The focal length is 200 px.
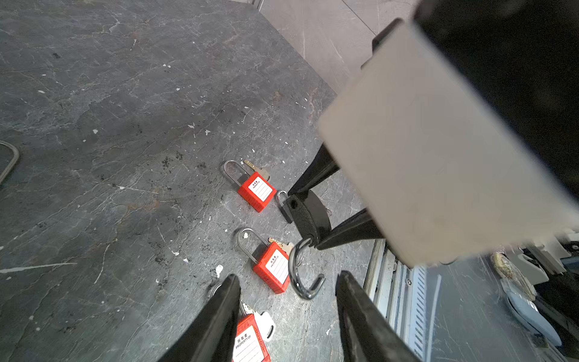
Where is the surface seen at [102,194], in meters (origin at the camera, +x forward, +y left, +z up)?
(0.219, 0.201, -0.023)

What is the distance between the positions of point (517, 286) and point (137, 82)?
103.9 centimetres

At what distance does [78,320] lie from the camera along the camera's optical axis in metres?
0.168

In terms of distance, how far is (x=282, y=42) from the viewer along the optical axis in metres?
0.671

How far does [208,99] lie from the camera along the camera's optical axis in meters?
0.369

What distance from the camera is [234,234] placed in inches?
10.67

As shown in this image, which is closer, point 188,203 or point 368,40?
point 188,203

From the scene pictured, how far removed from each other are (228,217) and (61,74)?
271mm

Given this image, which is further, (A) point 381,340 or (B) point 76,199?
(B) point 76,199

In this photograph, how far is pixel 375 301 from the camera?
1.115 ft

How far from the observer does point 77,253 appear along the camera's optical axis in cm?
18.7

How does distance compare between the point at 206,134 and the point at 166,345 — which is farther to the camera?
the point at 206,134

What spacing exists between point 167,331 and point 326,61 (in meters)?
0.783

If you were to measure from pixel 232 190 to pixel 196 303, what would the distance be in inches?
5.38

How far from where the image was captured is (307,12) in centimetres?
68.9

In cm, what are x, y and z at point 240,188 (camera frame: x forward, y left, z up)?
(29.4, 7.1, -2.2)

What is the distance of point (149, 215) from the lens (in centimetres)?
23.1

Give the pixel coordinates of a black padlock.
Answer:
(305,216)
